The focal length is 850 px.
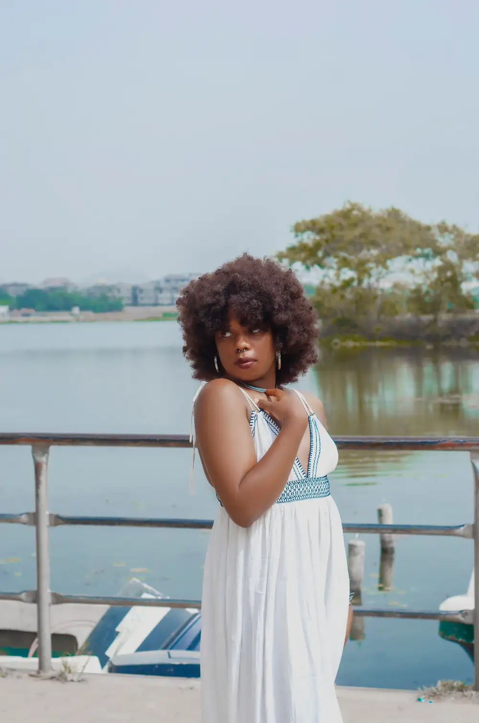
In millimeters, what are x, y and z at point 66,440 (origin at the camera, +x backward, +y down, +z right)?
(-3172, 292, -644)

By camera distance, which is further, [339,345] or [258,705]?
[339,345]

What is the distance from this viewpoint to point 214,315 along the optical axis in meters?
1.93

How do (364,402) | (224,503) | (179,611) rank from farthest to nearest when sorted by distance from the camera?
(364,402)
(179,611)
(224,503)

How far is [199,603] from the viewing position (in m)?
2.89

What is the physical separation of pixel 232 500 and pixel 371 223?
62851 mm

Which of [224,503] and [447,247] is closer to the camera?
[224,503]

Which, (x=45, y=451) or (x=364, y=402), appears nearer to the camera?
(x=45, y=451)

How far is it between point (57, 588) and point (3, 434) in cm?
1093

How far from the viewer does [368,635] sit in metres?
11.6

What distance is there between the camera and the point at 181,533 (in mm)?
17312

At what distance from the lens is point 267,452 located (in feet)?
5.84

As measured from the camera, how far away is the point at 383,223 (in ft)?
207

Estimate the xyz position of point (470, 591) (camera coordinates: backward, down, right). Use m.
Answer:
(-9.14, 2.47, 2.47)

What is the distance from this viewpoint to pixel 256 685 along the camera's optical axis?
182cm

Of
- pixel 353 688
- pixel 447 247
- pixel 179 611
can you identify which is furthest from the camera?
pixel 447 247

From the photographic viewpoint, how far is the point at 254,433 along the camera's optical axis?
73.1 inches

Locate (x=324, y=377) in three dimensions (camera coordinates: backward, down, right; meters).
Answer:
(-58.56, 1.09, 5.84)

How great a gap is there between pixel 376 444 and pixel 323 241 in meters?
60.0

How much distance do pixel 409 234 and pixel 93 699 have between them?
206ft

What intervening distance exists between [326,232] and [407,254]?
6136 millimetres

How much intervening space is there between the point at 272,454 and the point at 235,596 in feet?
1.10

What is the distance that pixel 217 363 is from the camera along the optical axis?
2029mm
